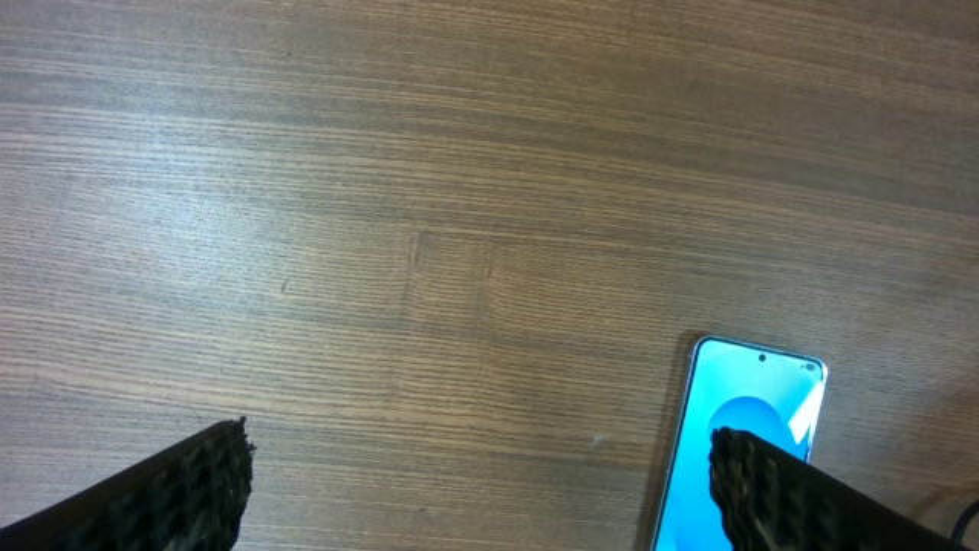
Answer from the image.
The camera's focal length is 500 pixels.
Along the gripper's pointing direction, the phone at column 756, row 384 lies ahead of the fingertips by 12.9 cm.
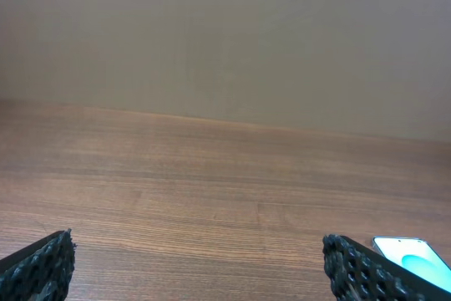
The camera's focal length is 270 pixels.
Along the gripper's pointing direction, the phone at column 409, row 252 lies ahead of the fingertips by 16.7 cm.
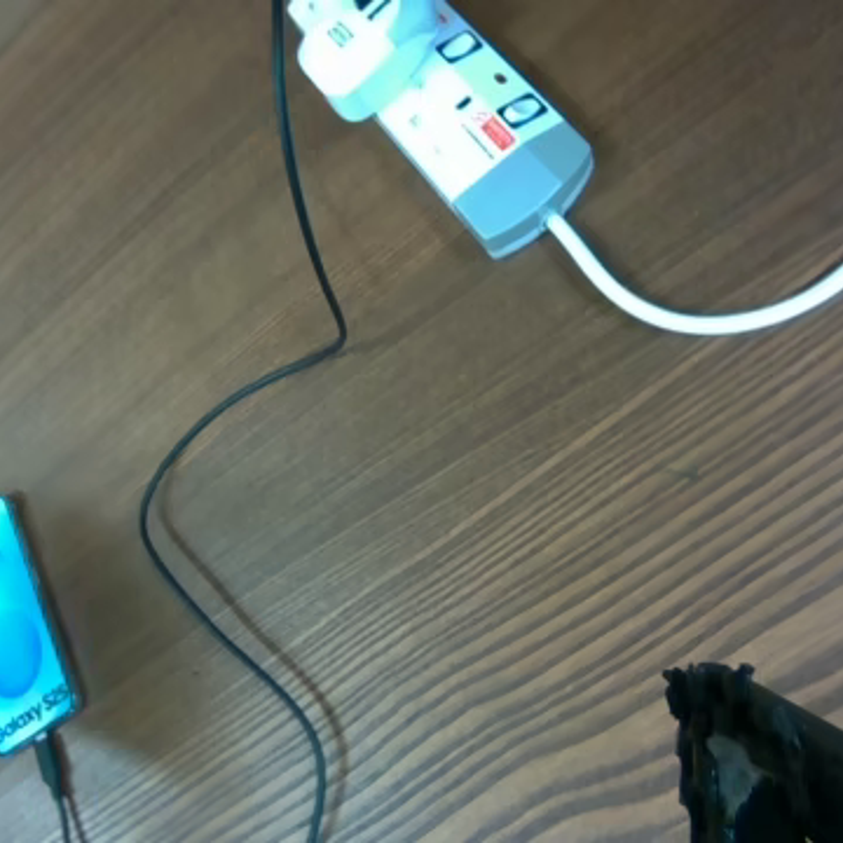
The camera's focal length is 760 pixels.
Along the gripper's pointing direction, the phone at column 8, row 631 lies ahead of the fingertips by 28.9 cm.
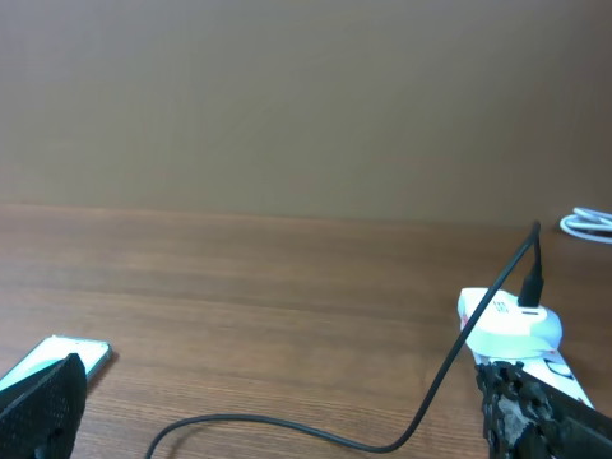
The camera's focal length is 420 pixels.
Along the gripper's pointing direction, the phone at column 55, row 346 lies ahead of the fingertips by 21.7 cm.
